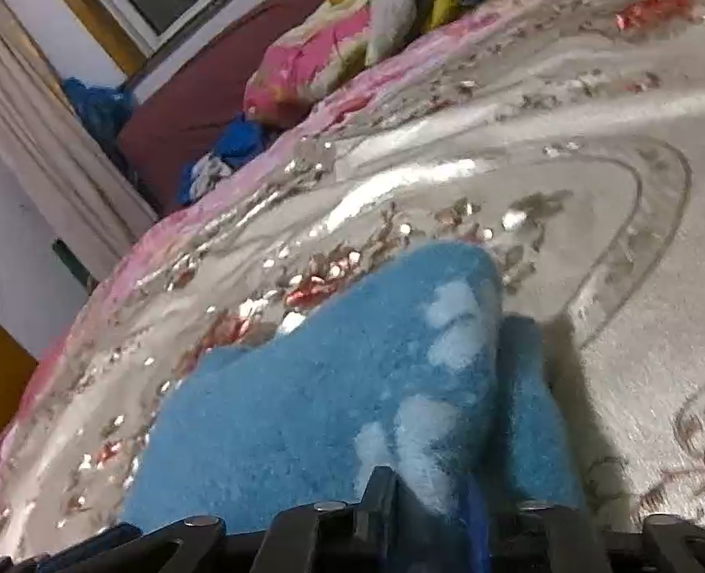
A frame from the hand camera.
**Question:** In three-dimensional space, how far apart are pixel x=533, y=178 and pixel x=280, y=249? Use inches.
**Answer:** Looks like 11.7 in.

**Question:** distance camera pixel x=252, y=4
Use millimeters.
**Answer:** Roughly 2104 mm from the viewpoint.

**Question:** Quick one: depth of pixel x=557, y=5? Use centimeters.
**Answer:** Roughly 69.6 cm from the viewpoint.

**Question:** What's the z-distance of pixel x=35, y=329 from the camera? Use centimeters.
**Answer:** Its depth is about 226.4 cm.

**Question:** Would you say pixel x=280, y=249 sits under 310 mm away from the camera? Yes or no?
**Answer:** no

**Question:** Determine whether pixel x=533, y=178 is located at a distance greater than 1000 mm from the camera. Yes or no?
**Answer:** no

